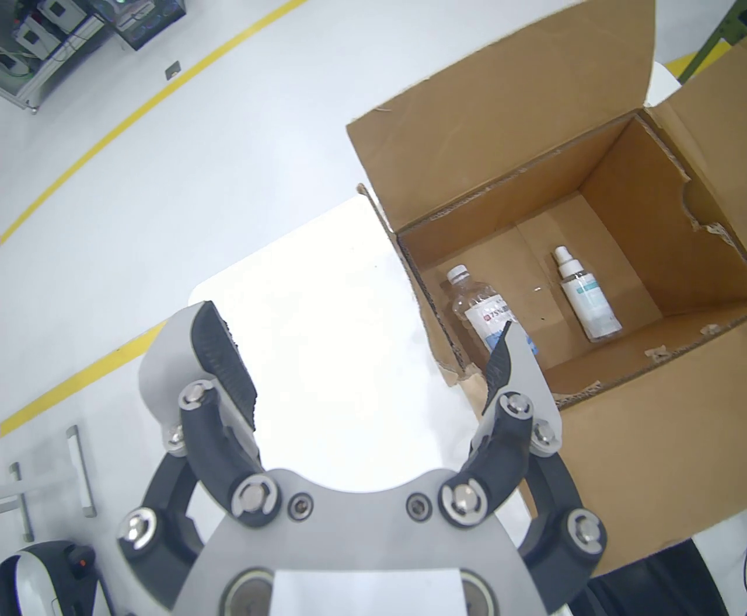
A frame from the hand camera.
How long do you think the small white spray bottle seen at (590,304) is (centimetres)? No need to be exact. Format: JSON Answer: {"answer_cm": 14}
Between the small white spray bottle seen at (590,304) and the box seen at (530,146), which is nearer the lens? Format: JSON Answer: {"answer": "box"}
